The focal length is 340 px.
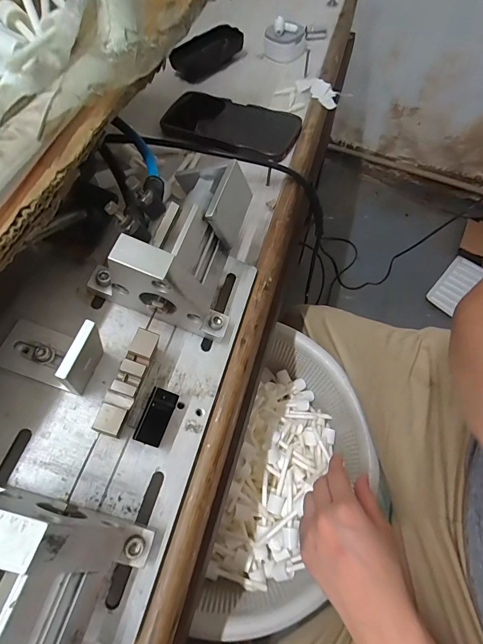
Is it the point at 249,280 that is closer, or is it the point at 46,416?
the point at 46,416

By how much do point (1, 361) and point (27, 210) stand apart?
0.348 ft

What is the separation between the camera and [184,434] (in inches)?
9.78

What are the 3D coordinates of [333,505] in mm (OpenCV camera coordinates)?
(79, 157, 292)

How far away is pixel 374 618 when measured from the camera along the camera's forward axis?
24.5cm

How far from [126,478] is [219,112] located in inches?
17.95

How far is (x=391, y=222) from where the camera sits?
1306 mm

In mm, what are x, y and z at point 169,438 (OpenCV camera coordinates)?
(-51, 83, 244)

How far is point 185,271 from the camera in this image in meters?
0.232

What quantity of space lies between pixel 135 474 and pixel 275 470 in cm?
24.7

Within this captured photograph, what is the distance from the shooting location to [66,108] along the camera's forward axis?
0.666ft

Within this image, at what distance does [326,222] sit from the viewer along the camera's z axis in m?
1.319

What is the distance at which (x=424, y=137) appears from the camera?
4.106 feet

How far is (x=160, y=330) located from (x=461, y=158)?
4.462 ft

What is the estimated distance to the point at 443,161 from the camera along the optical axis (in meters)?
1.223

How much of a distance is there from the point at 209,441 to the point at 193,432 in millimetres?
15

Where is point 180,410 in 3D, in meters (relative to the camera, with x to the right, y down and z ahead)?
(-0.046, 0.066, 0.254)

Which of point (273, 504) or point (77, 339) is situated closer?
point (77, 339)

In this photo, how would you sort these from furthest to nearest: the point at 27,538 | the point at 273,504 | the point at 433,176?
the point at 433,176 > the point at 273,504 > the point at 27,538

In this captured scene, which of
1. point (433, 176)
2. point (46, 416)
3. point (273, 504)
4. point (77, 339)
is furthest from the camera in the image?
point (433, 176)

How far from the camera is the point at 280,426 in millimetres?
485

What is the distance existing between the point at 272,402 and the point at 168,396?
28.0 cm

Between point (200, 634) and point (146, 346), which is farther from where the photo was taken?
point (200, 634)
